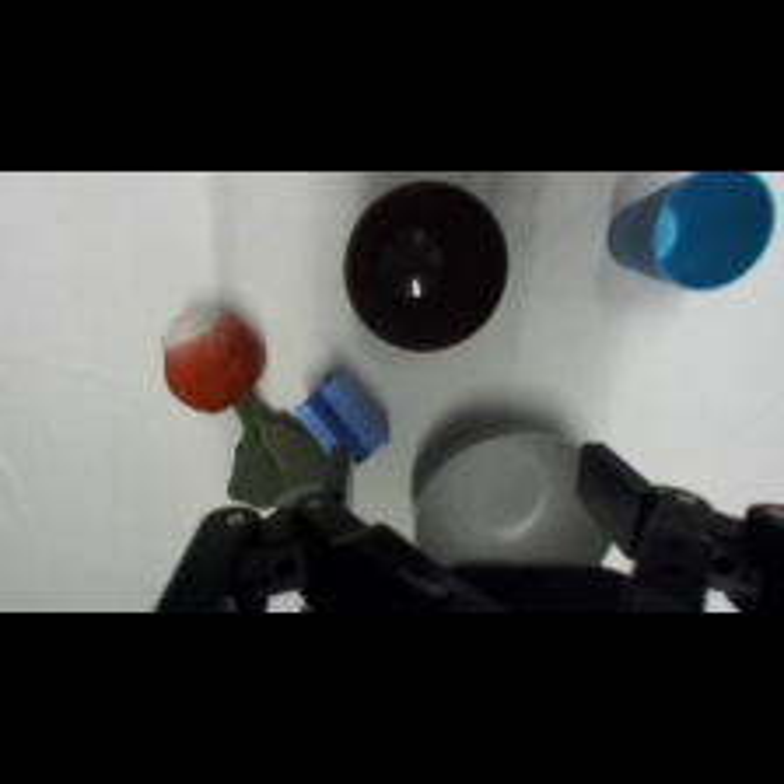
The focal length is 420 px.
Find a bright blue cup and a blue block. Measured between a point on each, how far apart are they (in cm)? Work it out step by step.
Bright blue cup: at (691, 229), depth ≈ 33.9 cm
Blue block: at (341, 418), depth ≈ 34.9 cm
Offset across the image ≈ 32.0 cm
Depth offset = 34.9 - 33.9 = 1.0 cm
Total distance = √(offset across the image² + depth offset²) = √(32.0² + 1.0²) = 32.0 cm
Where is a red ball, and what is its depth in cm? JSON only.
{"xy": [215, 358], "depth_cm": 31.8}
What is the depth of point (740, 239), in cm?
29.5
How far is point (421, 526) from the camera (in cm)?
38.1
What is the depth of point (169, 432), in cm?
40.7
